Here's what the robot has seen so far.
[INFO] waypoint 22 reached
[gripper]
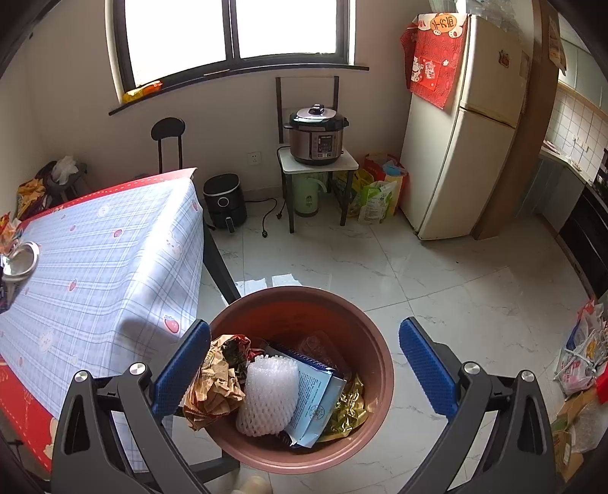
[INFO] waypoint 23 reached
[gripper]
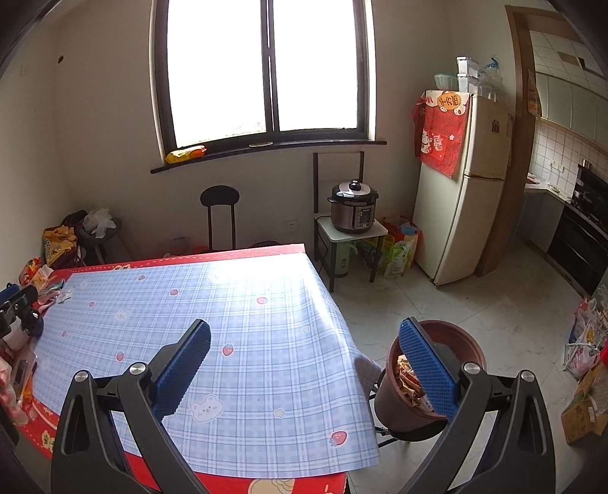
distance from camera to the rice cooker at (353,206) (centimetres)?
127.0 cm

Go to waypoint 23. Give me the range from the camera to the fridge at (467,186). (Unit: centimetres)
109.8 cm

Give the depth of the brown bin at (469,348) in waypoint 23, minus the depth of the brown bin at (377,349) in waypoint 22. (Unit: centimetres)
16.3 cm

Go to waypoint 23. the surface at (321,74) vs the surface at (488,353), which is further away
the surface at (321,74)

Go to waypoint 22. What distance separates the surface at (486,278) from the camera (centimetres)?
114.8 cm

